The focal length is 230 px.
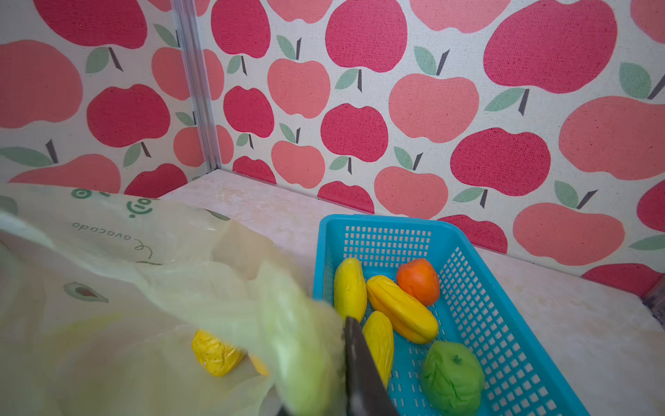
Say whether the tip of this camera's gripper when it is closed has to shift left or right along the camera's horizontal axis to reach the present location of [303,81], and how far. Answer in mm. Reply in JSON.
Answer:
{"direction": "left", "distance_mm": 79}

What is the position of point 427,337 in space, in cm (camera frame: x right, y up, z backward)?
(13.5, -18.1, -33.3)

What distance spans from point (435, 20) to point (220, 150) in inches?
28.40

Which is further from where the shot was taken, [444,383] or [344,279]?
[344,279]

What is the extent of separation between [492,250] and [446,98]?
0.373 meters

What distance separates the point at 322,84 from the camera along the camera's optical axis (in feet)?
1.960

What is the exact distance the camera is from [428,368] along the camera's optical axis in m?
0.284

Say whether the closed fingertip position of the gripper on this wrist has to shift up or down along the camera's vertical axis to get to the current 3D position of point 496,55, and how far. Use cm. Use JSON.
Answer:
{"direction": "up", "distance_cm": 31.5}

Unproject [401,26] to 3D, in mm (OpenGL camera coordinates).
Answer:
(142, 341, -486)

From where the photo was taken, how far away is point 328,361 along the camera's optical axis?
7.1 centimetres

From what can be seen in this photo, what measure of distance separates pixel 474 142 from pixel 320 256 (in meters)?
0.430

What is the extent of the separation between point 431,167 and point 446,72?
0.197m

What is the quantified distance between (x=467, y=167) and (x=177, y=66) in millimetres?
811

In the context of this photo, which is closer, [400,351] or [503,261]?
[400,351]

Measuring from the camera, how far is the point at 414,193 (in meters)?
0.629

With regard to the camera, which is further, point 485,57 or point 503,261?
point 503,261

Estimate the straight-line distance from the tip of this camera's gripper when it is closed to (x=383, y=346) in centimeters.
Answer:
25.5

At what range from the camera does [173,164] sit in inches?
28.54

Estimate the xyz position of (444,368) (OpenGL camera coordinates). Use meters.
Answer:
(0.127, -0.178, -0.266)

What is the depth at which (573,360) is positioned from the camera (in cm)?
36.4

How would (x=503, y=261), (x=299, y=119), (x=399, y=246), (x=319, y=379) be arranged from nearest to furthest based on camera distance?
(x=319, y=379) < (x=399, y=246) < (x=503, y=261) < (x=299, y=119)

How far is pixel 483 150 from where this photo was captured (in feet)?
1.715

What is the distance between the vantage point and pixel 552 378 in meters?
0.233

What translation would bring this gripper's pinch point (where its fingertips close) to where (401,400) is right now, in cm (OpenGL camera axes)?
(8.7, -18.7, -20.3)

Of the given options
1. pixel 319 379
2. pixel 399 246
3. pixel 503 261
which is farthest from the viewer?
pixel 503 261

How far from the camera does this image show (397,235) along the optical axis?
0.451 m

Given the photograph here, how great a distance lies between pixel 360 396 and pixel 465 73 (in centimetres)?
58.0
